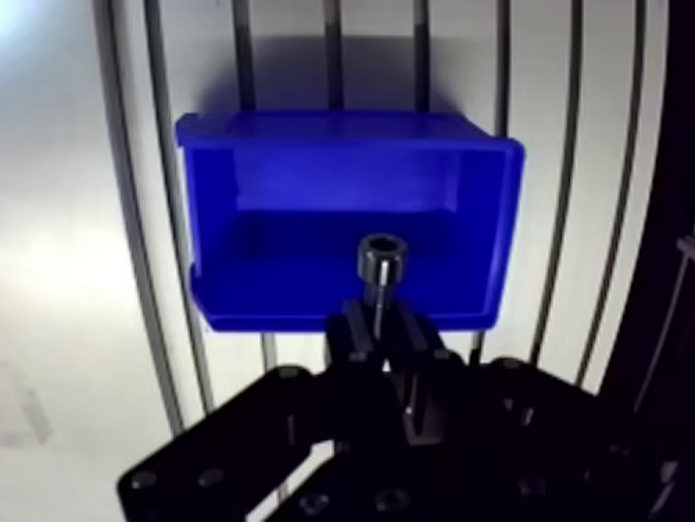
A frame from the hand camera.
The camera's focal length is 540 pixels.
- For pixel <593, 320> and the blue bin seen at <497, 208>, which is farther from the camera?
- pixel <593, 320>
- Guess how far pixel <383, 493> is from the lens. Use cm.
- about 8.1 centimeters
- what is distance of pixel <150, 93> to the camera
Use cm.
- about 28.1 centimeters
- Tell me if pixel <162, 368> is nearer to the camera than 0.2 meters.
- no
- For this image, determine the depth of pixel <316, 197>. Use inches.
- about 12.4 inches
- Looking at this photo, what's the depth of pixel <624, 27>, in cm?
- about 28.3 centimeters
